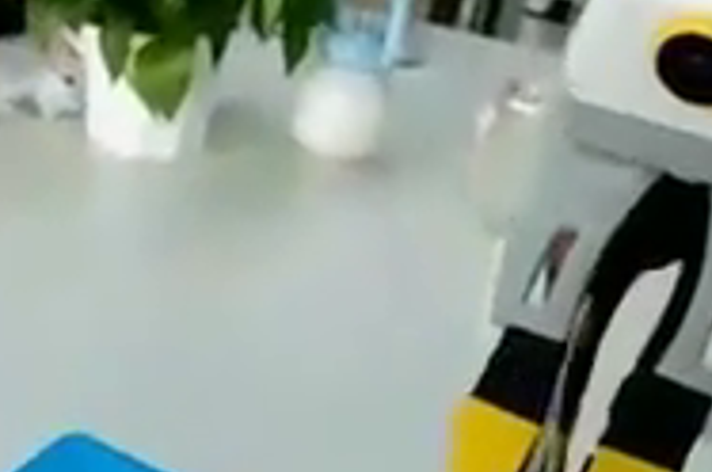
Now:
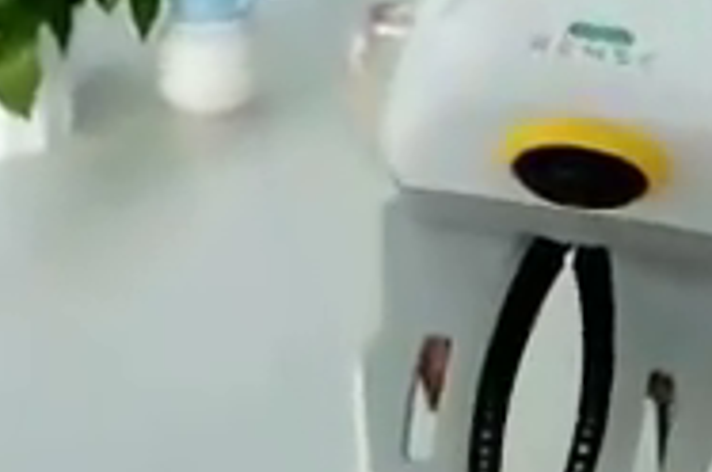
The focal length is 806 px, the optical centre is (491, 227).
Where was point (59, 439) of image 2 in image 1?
[152, 397]
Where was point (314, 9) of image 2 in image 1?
[444, 85]
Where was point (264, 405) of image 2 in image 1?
[353, 406]
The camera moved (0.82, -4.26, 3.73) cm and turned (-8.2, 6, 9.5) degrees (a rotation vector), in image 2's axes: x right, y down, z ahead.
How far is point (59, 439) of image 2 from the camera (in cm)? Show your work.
Same point in image 1: (152, 397)
Lens distortion: too large to triangulate
Estimated depth ~ 37.5 cm
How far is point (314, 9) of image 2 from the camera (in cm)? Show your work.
Same point in image 1: (444, 85)
Lens distortion: too large to triangulate
Estimated depth ~ 112.2 cm
